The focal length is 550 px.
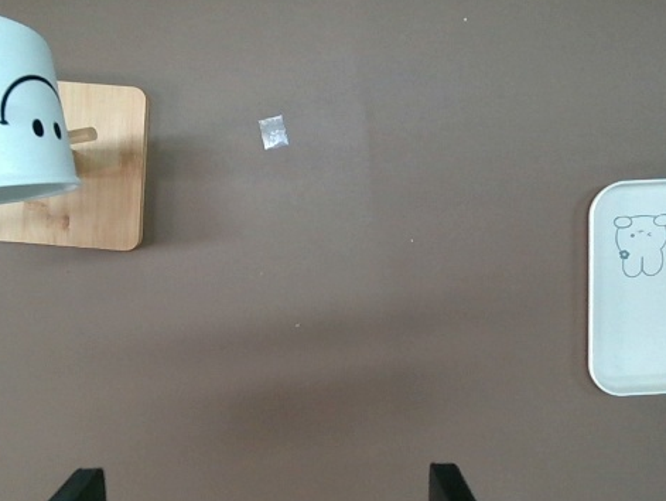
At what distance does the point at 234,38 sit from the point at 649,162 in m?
0.43

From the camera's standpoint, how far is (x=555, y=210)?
1.857 ft

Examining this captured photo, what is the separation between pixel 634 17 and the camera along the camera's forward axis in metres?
0.56

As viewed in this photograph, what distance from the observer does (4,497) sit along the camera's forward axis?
0.56 m

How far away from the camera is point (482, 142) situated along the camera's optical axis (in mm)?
558

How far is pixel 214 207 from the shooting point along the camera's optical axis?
55.0 centimetres

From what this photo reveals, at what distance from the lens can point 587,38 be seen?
55.7 cm

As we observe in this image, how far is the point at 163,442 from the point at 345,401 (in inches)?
7.78

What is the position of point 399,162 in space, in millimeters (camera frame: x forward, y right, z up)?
(556, 66, 88)

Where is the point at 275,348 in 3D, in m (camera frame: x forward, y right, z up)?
(0.562, -0.060, -0.102)

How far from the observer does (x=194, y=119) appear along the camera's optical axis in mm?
543

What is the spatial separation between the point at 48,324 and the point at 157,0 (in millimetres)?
344

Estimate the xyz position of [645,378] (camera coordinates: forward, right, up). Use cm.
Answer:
(57.7, 32.4, -13.3)

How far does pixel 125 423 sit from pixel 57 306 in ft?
0.47

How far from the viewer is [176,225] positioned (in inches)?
21.62

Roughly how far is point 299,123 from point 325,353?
234mm

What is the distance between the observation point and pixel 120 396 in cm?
55.7

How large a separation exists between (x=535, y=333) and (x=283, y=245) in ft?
0.90
